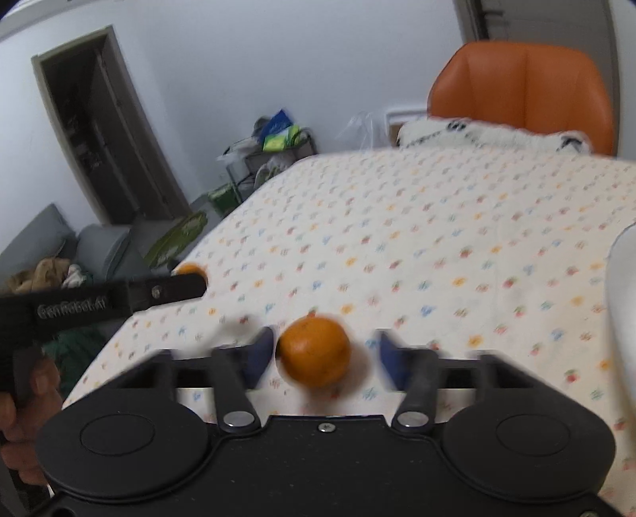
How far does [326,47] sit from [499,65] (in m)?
1.18

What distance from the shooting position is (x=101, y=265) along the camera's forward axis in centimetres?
115.7

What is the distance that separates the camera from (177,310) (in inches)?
10.14

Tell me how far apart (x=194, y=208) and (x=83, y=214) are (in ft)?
3.53

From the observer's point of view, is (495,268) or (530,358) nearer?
(530,358)

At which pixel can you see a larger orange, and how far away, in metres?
(314, 354), 0.125 metres

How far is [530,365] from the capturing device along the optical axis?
12.9cm

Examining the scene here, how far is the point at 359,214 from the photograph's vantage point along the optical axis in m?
0.30

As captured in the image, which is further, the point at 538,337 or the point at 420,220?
the point at 420,220

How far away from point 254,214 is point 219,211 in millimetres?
1799

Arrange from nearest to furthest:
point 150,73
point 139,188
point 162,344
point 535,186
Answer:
1. point 162,344
2. point 535,186
3. point 150,73
4. point 139,188

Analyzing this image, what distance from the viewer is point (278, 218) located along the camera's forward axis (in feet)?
1.11

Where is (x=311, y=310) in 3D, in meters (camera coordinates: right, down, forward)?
(-0.012, 0.034, 0.214)

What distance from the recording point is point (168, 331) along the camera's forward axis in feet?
0.78

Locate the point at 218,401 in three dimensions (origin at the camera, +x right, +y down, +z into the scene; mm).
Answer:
(-26, 33, 63)

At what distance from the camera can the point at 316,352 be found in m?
0.13

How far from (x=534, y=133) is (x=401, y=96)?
1057 mm

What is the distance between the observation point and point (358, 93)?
4.838ft
